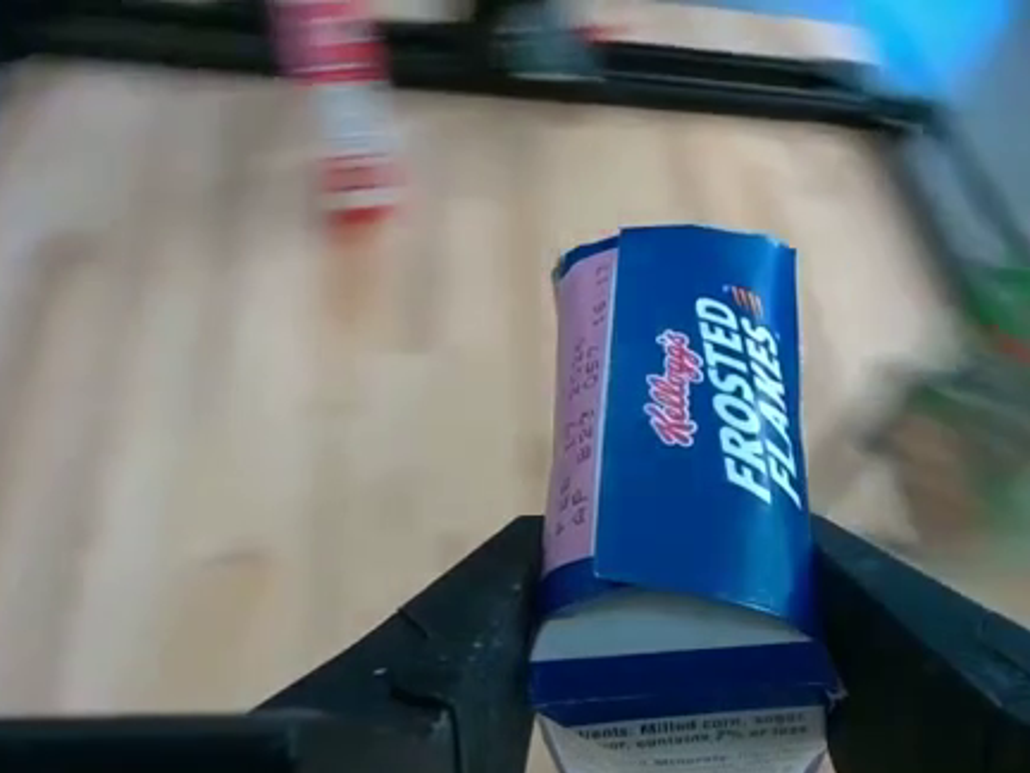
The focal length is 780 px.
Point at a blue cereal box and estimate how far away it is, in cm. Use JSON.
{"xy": [683, 671], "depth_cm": 8.3}
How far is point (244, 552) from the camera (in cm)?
41.1
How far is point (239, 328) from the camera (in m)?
0.488
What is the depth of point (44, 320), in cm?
46.5
